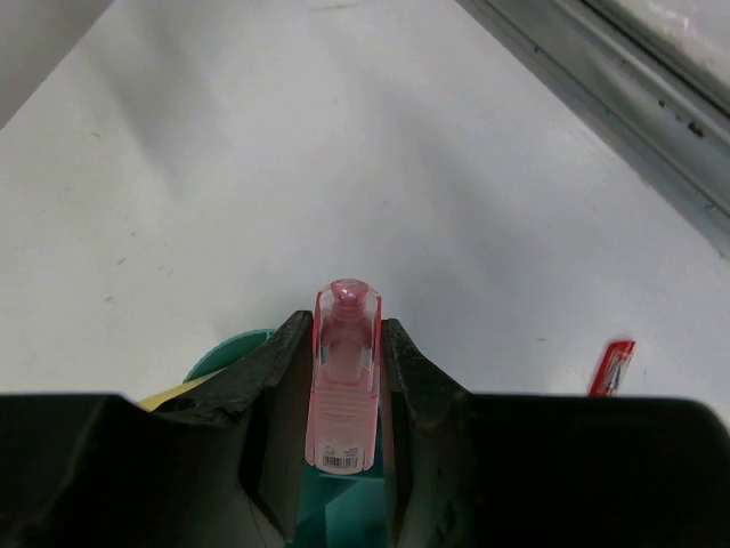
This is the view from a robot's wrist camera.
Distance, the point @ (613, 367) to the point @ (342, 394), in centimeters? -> roughly 20.0 cm
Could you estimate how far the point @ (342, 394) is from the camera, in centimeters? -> roughly 14.0 cm
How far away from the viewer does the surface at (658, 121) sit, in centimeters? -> roughly 27.8 cm
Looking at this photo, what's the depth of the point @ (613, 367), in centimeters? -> roughly 26.5 cm
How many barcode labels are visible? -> There is one barcode label visible.
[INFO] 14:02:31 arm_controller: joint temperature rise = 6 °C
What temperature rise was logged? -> The logged joint temperature rise was 6 °C.
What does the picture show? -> It shows a dark two-fingered gripper holding a translucent pink item above a white surface.
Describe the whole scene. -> A dark gripper holds a translucent pink item with a barcode label between its two fingers. Behind the gripper is a teal, round-edged object with something yellow beside it, on a scuffed white surface. A small red item lies to the right, and a metal-coloured edge runs across the upper right corner.
